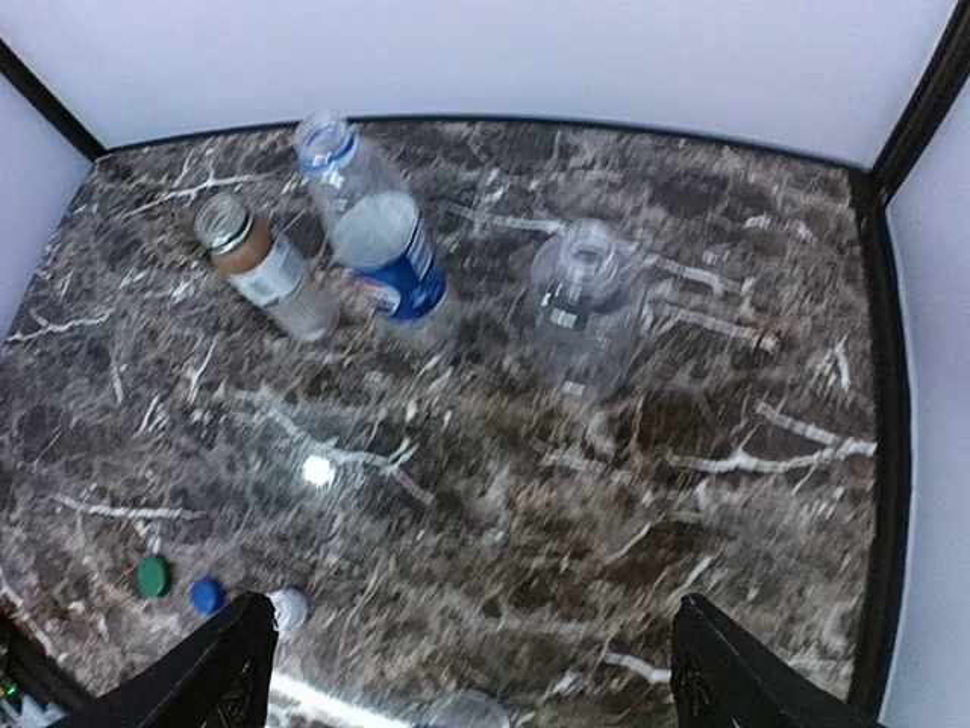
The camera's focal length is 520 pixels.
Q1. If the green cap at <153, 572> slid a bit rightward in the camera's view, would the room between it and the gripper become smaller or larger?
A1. smaller

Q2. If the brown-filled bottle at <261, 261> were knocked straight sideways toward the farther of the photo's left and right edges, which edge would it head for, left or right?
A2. right

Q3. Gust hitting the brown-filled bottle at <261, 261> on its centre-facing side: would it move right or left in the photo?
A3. left

